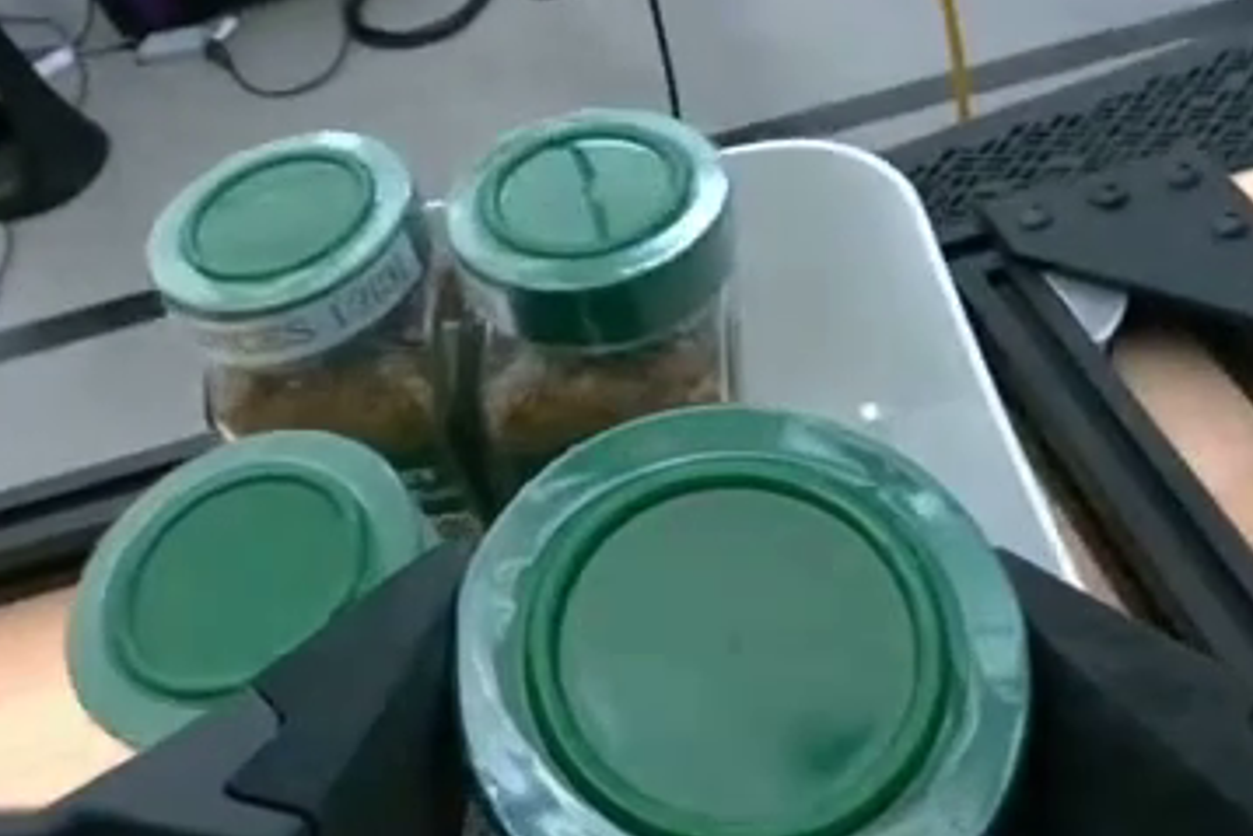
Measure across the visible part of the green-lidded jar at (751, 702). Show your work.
True size ≈ 4.1 cm
Endpoints: (461, 679), (1026, 724)
Apparent size = √((1026 − 461)² + (724 − 679)²) = 567 px
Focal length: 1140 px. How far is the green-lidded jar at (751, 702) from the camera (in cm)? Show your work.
Depth = focal length × true size ÷ apparent size = 1140 × 4.1 ÷ 567 = 8.2 cm
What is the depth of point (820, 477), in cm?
9.4
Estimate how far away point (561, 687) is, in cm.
8.6
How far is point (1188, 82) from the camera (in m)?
0.78
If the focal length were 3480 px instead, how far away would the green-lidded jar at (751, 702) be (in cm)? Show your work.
Depth = focal length × true size ÷ apparent size = 3480 × 4.1 ÷ 567 = 25.2 cm
